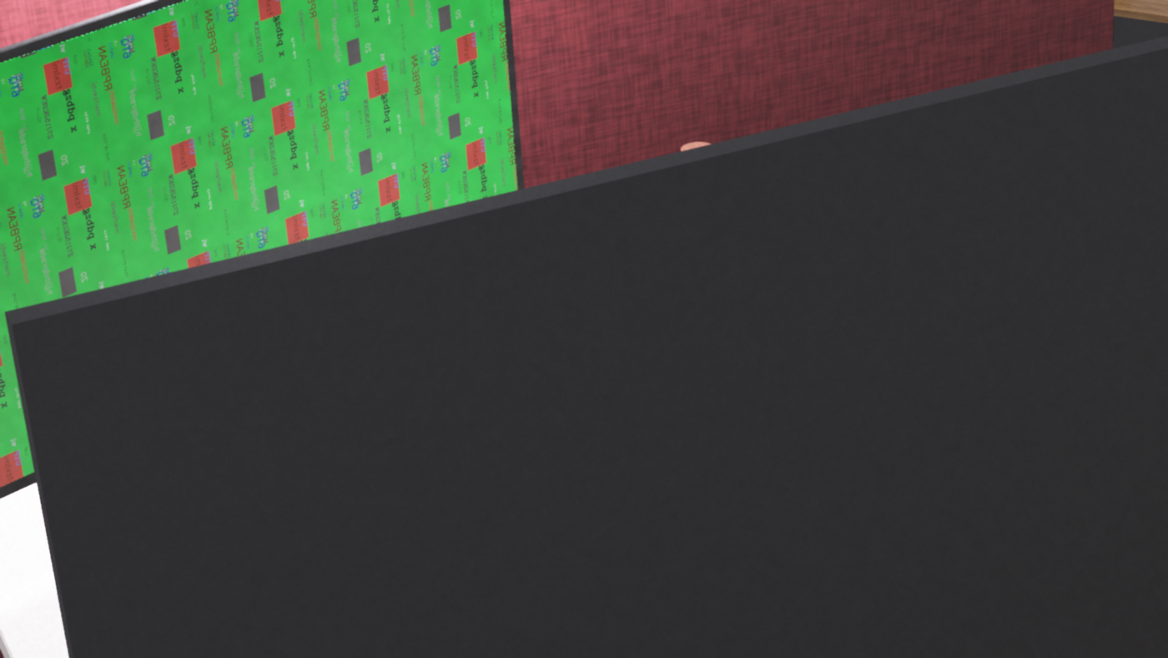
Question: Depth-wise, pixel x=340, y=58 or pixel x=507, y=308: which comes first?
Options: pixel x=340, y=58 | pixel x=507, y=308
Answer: pixel x=507, y=308

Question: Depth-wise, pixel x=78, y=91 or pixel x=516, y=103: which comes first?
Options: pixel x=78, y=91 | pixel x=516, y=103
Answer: pixel x=78, y=91

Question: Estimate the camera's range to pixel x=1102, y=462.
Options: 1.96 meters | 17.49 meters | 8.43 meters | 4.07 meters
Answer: 1.96 meters

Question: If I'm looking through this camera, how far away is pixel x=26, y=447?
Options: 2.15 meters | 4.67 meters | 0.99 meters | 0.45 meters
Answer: 2.15 meters

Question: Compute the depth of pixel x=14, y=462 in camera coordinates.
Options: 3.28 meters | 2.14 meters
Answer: 2.14 meters

